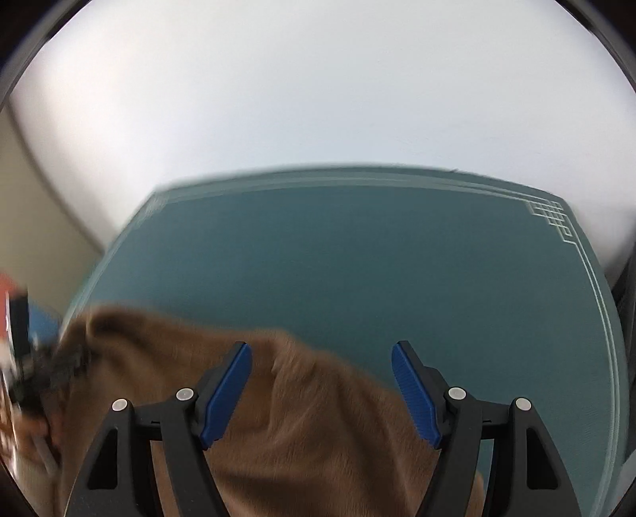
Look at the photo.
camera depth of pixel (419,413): 73 mm
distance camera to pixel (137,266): 268 mm
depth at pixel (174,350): 166 mm
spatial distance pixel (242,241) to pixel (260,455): 210 mm
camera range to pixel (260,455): 116 mm
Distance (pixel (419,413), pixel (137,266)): 354 mm
